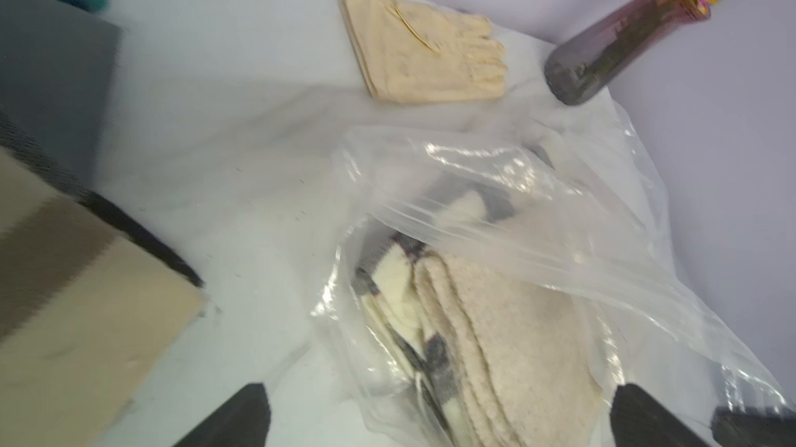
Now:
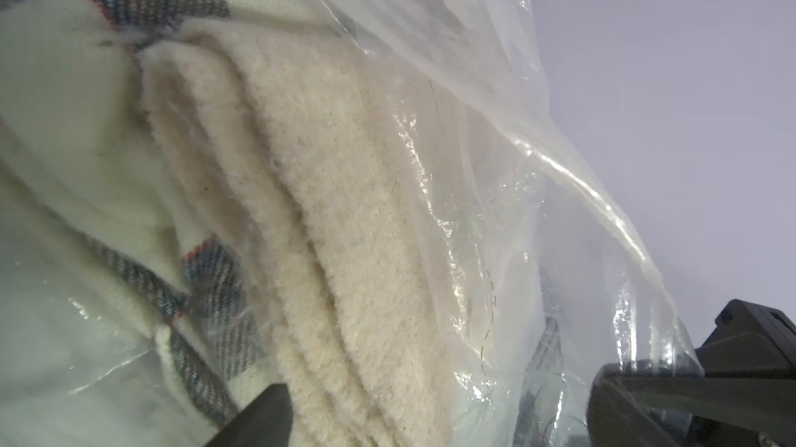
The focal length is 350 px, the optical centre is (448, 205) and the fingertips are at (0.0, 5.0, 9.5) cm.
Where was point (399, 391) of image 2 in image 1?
[528, 428]
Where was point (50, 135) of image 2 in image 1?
[391, 296]
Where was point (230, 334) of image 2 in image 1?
[442, 380]
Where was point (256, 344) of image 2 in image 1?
[453, 386]
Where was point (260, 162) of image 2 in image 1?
[454, 300]
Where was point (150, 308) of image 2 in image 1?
[412, 364]
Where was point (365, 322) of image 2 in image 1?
[505, 381]
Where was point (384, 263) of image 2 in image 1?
[515, 349]
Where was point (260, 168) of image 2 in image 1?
[454, 303]
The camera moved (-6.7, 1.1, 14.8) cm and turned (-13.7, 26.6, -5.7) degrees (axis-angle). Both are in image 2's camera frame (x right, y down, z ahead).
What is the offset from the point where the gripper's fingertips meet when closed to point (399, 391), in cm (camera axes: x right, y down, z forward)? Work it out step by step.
In image 1: (528, 428)
Lens distortion: small, but non-square pixels can throw off triangulation
Depth ≈ 17.2 cm
Right of the camera ≈ -2.4 cm
Down from the camera ≈ 8.6 cm
Offset = (right, down, depth) - fingertips = (-2.4, 8.6, 17.2) - (0.0, 5.0, 9.5) = (-2.4, 3.6, 7.7) cm
Is that point where the fingertips would close? no
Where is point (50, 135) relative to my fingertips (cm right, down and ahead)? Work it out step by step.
In image 1: (391, 296)
Lens distortion: small
Corrected for the turn = (391, 296) rotated by (13.7, -26.6, 5.7) degrees = (194, 203)
Shift in x = 194 - 50 = 144 px
Pixels from centre = 194 - 448 = -254 px
Depth = (focal length * move right - pixels from centre * move ahead) / shift = (350 * (-6.7) - (-254) * 14.8) / 144 = (-2345 - (-3759.2)) / 144 = 1414.2 / 144 = 9.8 cm
Right of the camera = (x - centre x) * depth / focal length = (50 - 448) * 9.8 / 350 = -11.1 cm
Down from the camera = (y - centre y) * depth / focal length = (135 - 205) * 9.8 / 350 = -2.0 cm
Offset = (right, down, depth) - fingertips = (-11.1, -2.0, 9.8) - (0.0, 5.0, 9.5) = (-11.1, -7.0, 0.3) cm
Is that point where the fingertips would close? no
